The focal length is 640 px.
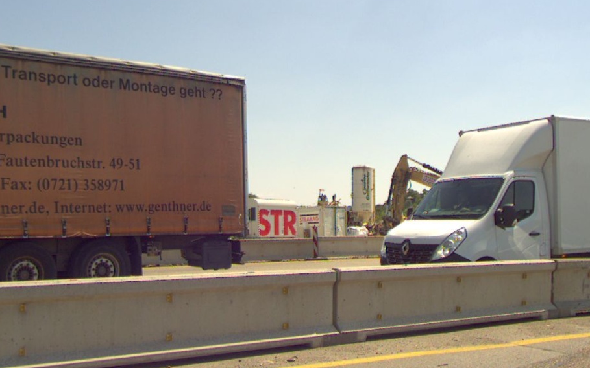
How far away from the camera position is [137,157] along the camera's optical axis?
36.4ft

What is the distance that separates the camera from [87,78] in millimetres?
10612

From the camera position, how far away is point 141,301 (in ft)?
19.1

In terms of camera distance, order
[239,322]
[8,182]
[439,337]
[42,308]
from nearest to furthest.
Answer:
[42,308], [239,322], [439,337], [8,182]

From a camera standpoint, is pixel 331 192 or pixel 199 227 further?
pixel 331 192

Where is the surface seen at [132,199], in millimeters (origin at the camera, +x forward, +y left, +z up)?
(10995, 2863, -255)

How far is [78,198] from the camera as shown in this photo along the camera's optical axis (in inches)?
409

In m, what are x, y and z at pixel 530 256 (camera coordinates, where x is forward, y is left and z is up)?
(9.19, -3.29, -0.98)

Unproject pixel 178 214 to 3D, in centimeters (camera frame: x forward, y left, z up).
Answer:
(1154, 215, -53)

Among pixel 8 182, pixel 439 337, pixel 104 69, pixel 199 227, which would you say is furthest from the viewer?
pixel 199 227

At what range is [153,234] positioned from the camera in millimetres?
11808

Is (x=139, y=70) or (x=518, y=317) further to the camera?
(x=139, y=70)

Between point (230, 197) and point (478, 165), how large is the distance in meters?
4.68

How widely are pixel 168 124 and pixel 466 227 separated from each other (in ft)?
17.9

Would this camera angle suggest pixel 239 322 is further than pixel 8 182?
No

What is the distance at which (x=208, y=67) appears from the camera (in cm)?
1213

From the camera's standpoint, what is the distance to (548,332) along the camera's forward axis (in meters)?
7.81

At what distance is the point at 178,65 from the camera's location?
11722mm

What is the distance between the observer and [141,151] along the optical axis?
1114 centimetres

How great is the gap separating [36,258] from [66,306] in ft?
16.8

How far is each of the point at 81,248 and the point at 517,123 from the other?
8.33 m

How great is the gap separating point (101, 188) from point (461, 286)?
236 inches

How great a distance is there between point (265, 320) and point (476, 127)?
830 centimetres
